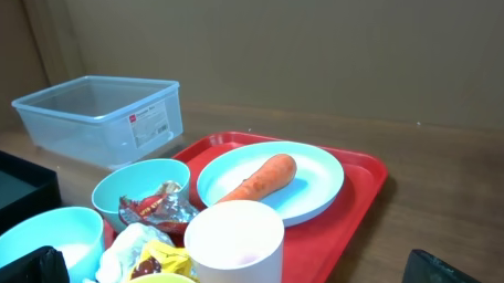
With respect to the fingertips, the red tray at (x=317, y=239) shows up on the right side of the frame.
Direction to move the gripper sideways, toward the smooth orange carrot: right.
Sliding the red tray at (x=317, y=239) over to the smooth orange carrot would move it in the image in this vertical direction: up.
